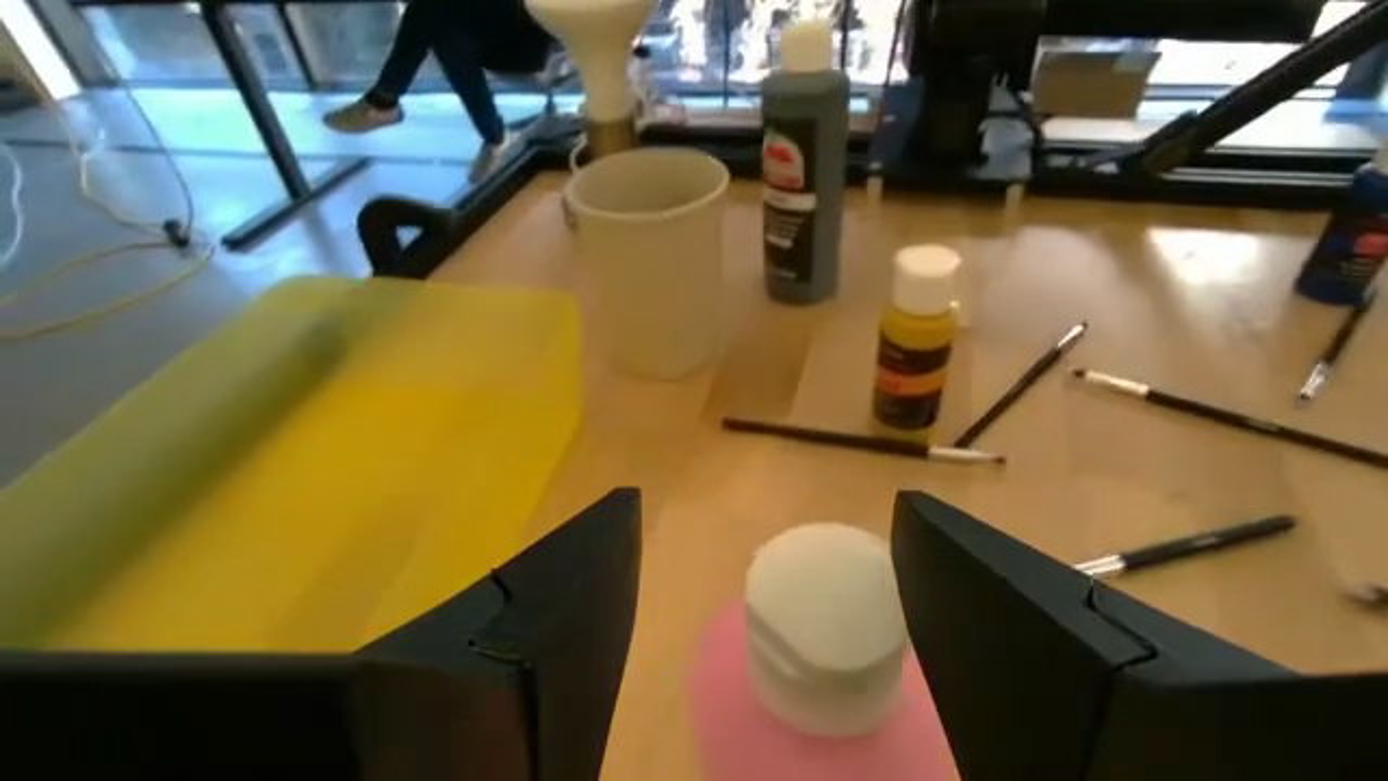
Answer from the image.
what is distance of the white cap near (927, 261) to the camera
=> It's about 12.0 inches away.
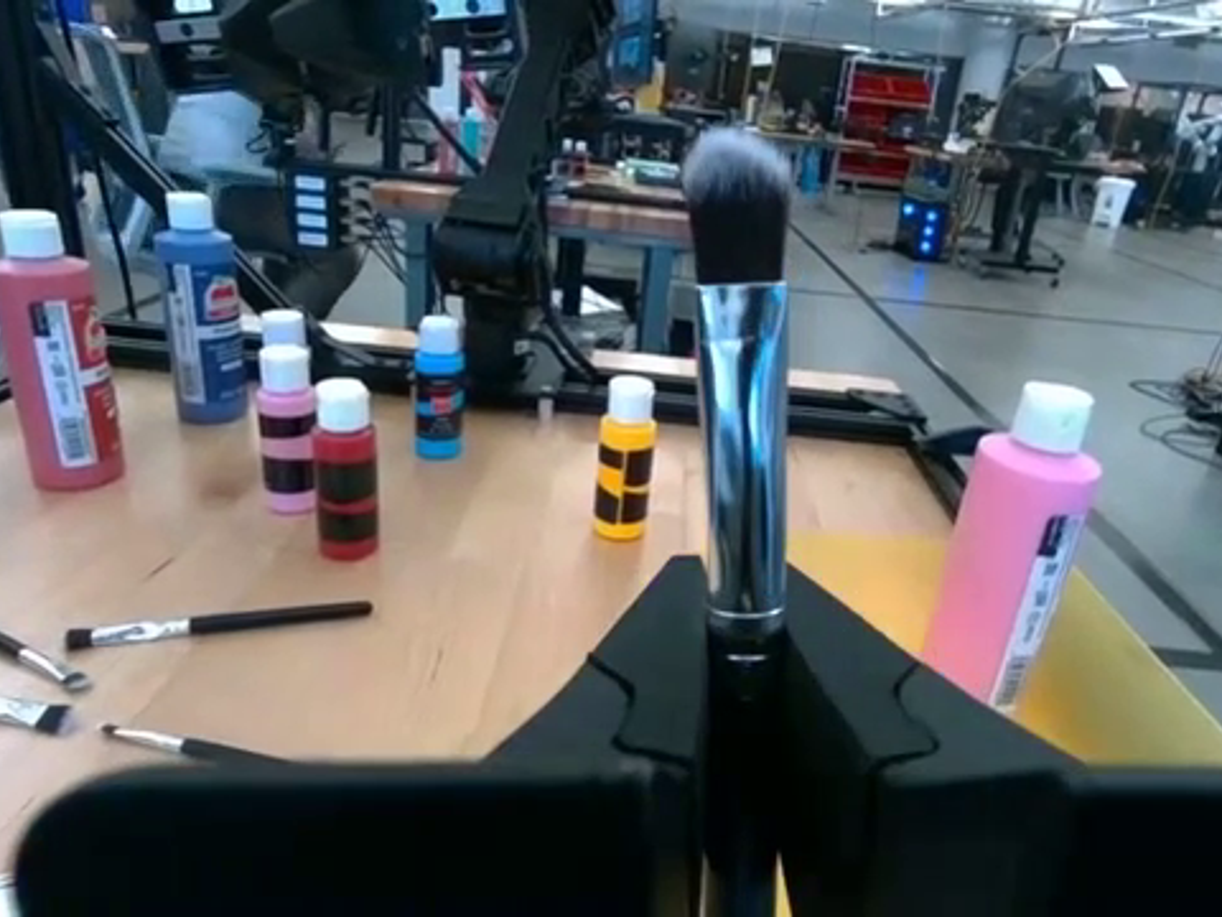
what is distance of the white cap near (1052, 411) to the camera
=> It's about 13.1 inches away.
